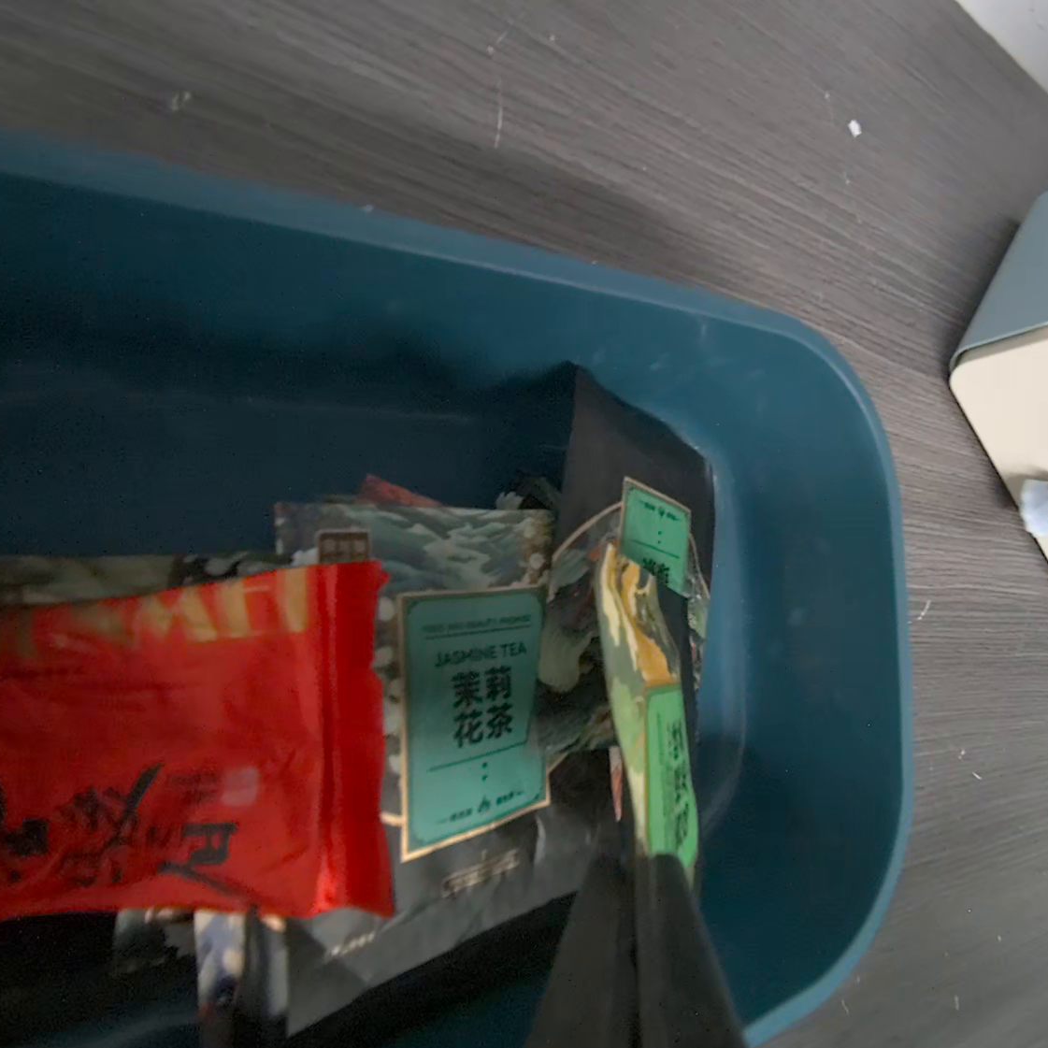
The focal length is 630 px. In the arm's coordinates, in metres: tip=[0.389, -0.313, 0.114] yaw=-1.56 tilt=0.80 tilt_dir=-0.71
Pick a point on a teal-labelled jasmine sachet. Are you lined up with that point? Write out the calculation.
Teal-labelled jasmine sachet: at (477, 719)
Spot straight below the gripper: (485, 811)
Gap right in the picture ≈ -0.003 m
Gap up in the picture ≈ 0.019 m
Picture right, in the arm's axes = (cos(yaw), sin(yaw)) = (cos(-1.56), sin(-1.56)) = (0.011, -1.000)
Picture up, in the arm's axes = (-sin(yaw), cos(yaw)) = (1.000, 0.011)
Move = gap right · picture right + gap up · picture up = -0.003 · (0.011, -1.000) + 0.019 · (1.000, 0.011) = (0.019, 0.003) m
New position = tip + move = (0.389, -0.313) + (0.019, 0.003) = (0.408, -0.310) m
Distance to move = √(0.019² + 0.003²) = 0.019 m
Lined up (within 0.02 m)? 0.019 < 0.02, so yes
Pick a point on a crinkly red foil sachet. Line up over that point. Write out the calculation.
Crinkly red foil sachet: at (89, 748)
Spot straight below the gripper: (485, 811)
Gap right in the picture ≈ -0.069 m
Gap up in the picture ≈ 0.020 m
Picture right, in the arm's axes = (cos(yaw), sin(yaw)) = (cos(-1.56), sin(-1.56)) = (0.011, -1.000)
Picture up, in the arm's axes = (-sin(yaw), cos(yaw)) = (1.000, 0.011)
Move = gap right · picture right + gap up · picture up = -0.069 · (0.011, -1.000) + 0.020 · (1.000, 0.011) = (0.019, 0.069) m
New position = tip + move = (0.389, -0.313) + (0.019, 0.069) = (0.408, -0.244) m
Distance to move = √(0.019² + 0.069²) = 0.072 m
Already lined up (within 0.02 m)? 0.072 ≥ 0.02, so no
